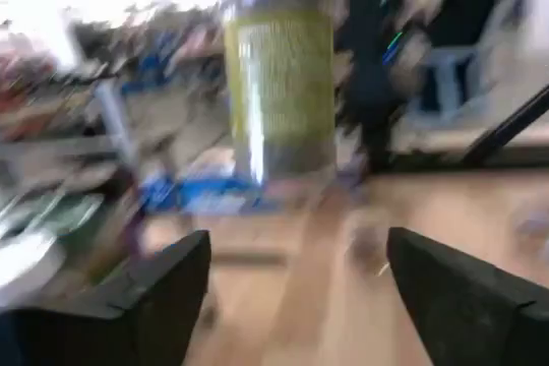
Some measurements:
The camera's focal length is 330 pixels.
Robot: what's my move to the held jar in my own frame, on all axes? left: 0.7 cm, up: 4.7 cm, forward: 2.2 cm
